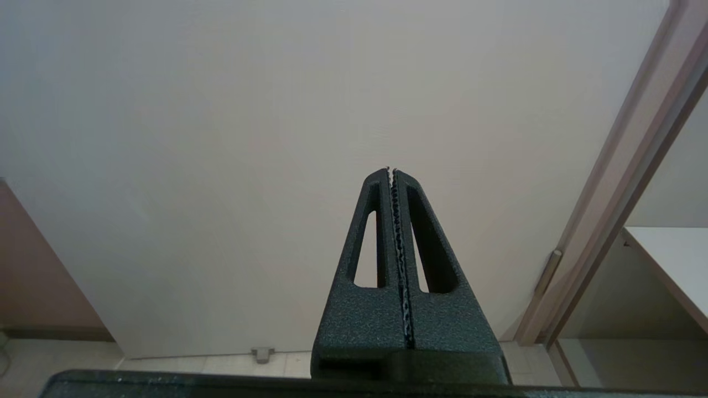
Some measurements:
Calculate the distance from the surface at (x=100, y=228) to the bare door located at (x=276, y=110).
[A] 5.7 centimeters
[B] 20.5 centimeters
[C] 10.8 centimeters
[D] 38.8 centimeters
[D] 38.8 centimeters
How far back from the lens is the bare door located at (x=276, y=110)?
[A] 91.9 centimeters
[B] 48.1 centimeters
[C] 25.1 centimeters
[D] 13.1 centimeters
[B] 48.1 centimeters
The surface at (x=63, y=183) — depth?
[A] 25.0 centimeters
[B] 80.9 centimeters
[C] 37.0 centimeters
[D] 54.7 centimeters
[D] 54.7 centimeters
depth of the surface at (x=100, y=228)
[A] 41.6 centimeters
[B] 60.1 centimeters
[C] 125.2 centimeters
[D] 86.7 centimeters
[B] 60.1 centimeters
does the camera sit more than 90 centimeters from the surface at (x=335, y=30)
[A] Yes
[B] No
[B] No
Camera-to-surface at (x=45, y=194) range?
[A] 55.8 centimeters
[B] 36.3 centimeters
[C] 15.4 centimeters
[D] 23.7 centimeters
[A] 55.8 centimeters
